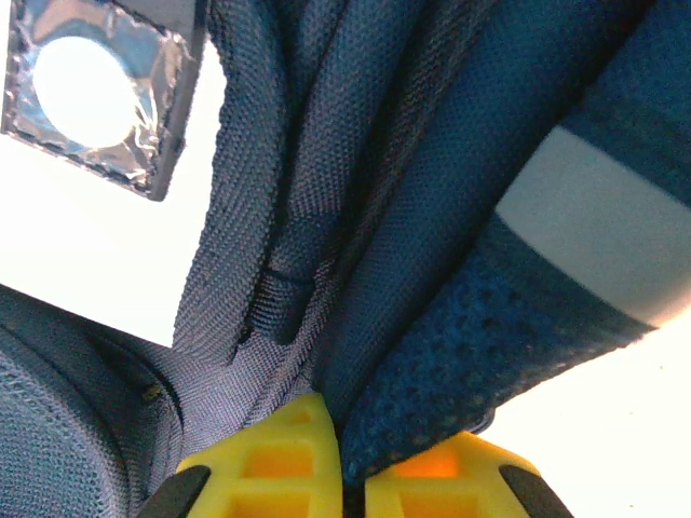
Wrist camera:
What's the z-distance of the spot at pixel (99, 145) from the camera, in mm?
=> roughly 83 mm
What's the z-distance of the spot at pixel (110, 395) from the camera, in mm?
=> roughly 118 mm
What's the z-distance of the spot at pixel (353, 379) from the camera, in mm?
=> roughly 76 mm
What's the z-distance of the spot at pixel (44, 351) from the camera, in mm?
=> roughly 110 mm
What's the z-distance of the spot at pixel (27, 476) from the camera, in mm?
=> roughly 117 mm
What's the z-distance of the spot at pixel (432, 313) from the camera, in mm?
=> roughly 65 mm
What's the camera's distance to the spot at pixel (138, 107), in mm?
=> roughly 79 mm
